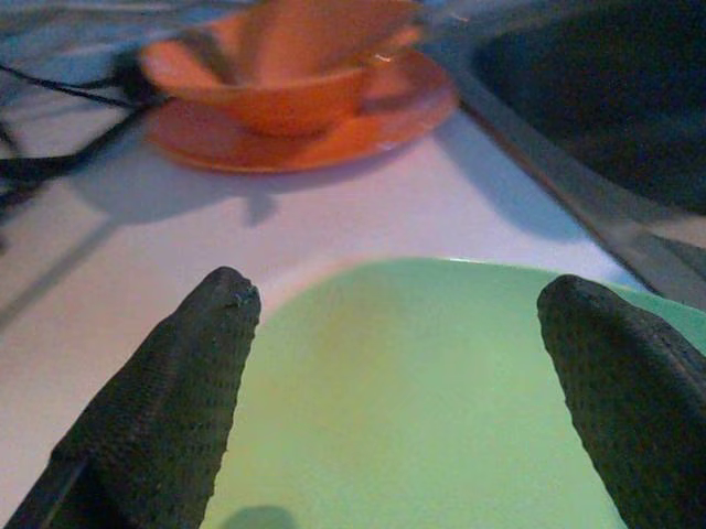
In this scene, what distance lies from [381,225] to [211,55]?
0.669 feet

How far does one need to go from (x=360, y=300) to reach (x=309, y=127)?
0.160 meters

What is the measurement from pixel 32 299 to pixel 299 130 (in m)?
0.188

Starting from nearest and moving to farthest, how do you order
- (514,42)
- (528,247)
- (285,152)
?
(528,247) → (285,152) → (514,42)

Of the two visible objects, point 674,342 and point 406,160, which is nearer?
point 674,342

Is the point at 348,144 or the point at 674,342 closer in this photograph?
the point at 674,342

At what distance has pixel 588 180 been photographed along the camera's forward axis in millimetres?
257

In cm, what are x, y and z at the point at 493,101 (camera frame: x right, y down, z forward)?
(10.2, -12.3, 33.1)

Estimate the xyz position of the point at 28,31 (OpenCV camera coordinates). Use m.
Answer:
(-0.304, -0.220, 0.414)

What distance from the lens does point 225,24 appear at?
35.4 cm

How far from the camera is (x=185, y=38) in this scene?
0.329 meters

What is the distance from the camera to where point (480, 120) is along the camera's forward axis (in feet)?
1.030

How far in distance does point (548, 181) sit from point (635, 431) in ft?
0.708

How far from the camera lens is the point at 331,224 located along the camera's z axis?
0.845ft

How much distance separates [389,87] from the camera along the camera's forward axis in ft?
1.128

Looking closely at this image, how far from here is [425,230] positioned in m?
0.245

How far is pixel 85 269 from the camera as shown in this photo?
0.259 m

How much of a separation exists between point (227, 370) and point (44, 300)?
221mm

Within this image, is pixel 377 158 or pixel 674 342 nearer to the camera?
pixel 674 342

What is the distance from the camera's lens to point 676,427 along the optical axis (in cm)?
6.1

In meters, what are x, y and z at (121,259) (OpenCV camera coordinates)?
(-0.137, -0.005, 0.261)

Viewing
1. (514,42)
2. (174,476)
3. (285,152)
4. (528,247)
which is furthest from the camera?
(514,42)

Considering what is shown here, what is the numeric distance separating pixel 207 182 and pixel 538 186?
20.8cm
